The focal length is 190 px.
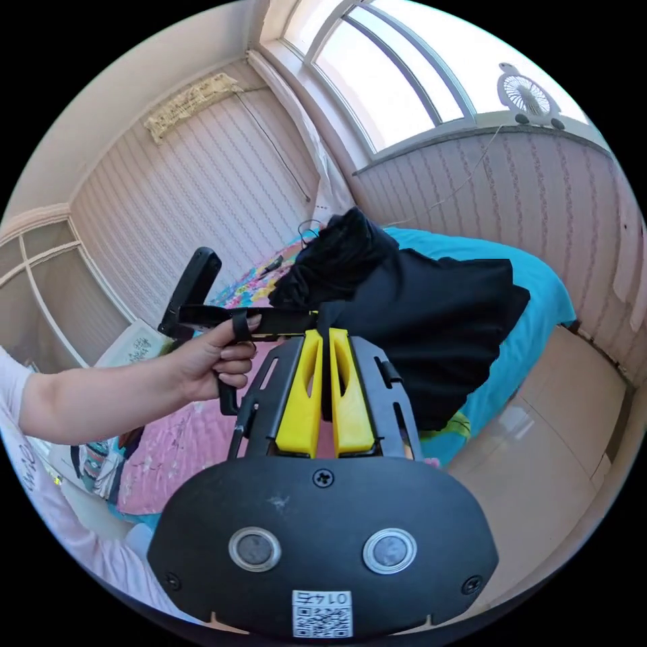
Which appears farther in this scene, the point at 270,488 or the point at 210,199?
the point at 210,199

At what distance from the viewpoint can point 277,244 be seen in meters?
1.779

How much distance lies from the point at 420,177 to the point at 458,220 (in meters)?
0.373

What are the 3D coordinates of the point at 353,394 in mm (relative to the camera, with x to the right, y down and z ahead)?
(12, 26, 75)

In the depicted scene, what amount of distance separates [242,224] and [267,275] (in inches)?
34.10

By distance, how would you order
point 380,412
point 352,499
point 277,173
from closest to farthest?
point 352,499 → point 380,412 → point 277,173

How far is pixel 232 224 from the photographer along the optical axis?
1527 millimetres

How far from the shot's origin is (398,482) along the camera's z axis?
4.1 cm

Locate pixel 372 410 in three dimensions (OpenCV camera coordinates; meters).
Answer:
(0.018, 0.030, 0.069)

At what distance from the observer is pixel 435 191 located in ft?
2.930

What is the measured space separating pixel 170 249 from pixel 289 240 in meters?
1.236

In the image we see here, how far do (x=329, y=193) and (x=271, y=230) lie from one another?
0.660 meters

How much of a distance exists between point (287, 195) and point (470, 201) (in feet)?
5.088

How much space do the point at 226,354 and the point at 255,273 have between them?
145.2cm

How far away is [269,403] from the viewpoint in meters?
0.071

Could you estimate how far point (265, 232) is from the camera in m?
1.681

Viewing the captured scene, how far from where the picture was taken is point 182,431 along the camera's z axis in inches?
17.83

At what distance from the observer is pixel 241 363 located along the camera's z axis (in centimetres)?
18.9

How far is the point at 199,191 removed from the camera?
1.238m

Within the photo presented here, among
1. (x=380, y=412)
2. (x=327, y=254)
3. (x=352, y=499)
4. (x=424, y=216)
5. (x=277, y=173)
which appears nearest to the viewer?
(x=352, y=499)

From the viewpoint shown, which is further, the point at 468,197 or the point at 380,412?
the point at 468,197

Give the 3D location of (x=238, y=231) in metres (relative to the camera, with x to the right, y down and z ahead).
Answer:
(-0.834, -0.967, 1.586)

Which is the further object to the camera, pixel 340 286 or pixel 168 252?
pixel 168 252
